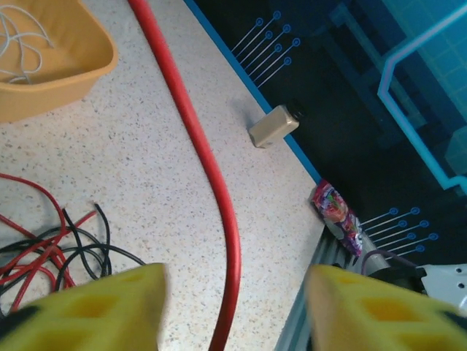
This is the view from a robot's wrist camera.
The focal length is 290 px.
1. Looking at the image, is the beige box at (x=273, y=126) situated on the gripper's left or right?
Right
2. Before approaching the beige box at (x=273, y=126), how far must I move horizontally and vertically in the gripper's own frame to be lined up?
Right 6.3 cm; down 8.2 cm
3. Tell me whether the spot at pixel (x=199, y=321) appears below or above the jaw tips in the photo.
Below
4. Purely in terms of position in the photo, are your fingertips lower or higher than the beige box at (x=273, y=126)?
Lower
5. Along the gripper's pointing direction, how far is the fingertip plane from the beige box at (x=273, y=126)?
About 42.7 cm
